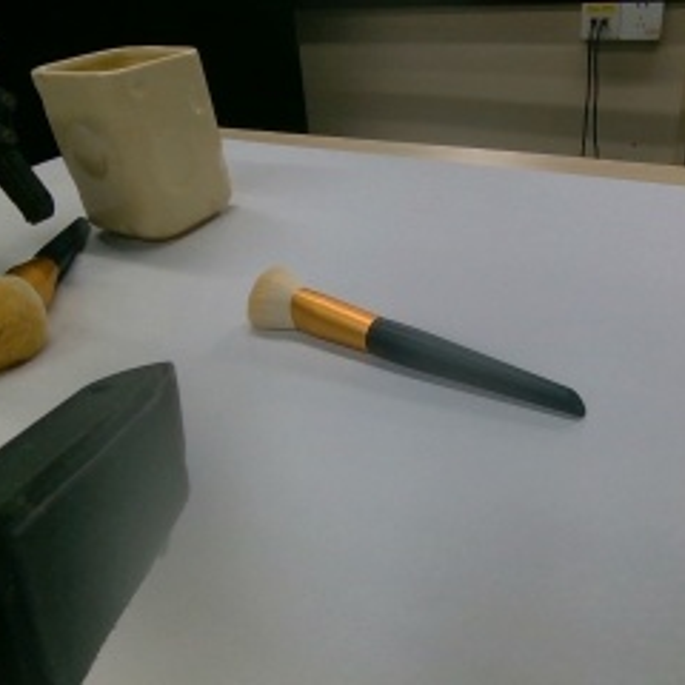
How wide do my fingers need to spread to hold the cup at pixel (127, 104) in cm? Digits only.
9.6

